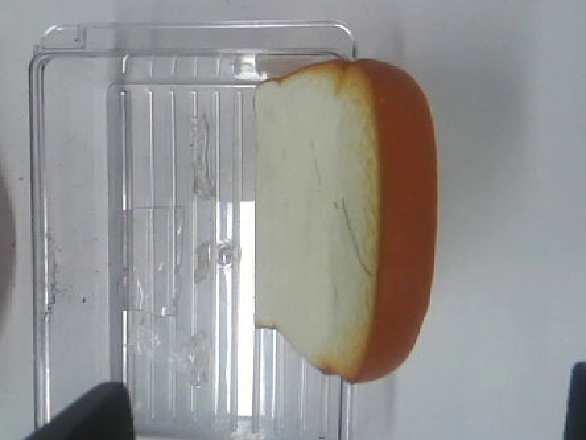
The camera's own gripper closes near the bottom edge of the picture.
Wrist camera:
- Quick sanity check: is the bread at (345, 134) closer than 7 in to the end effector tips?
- yes
